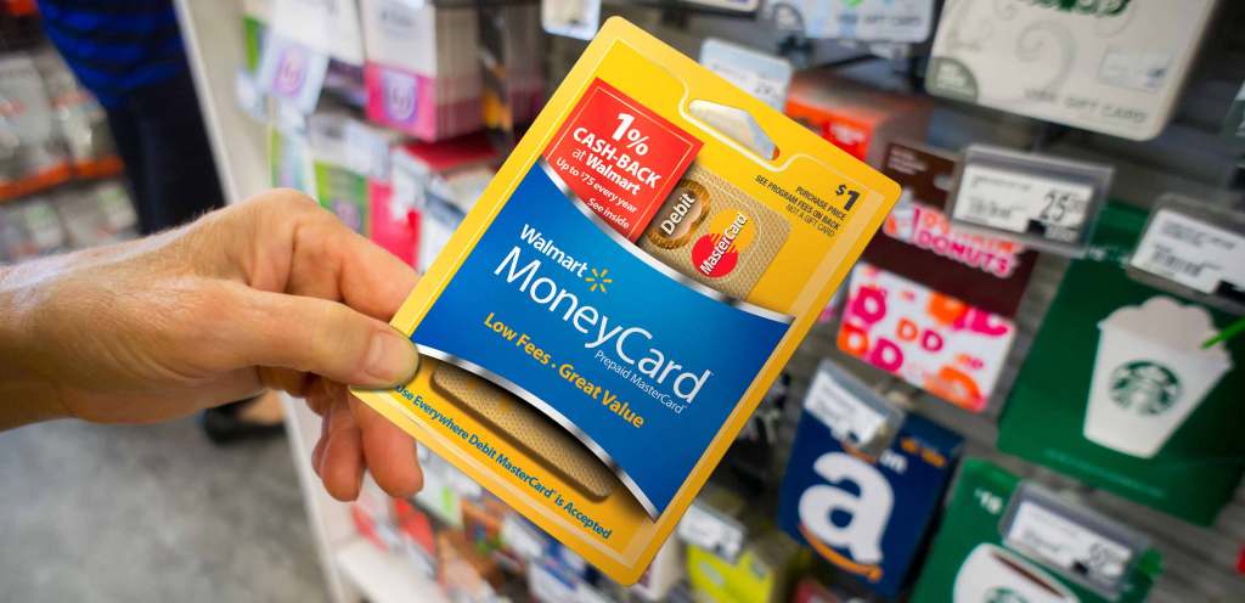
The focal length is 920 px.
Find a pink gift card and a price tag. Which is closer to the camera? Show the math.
Pink gift card: at (925, 337), depth ≈ 49.6 cm
Price tag: at (1030, 197), depth ≈ 40.7 cm
Compare the depths: 40.7 < 49.6
Closer to the camera: price tag
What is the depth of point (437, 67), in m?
0.620
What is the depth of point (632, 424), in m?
0.390
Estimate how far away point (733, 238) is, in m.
0.379
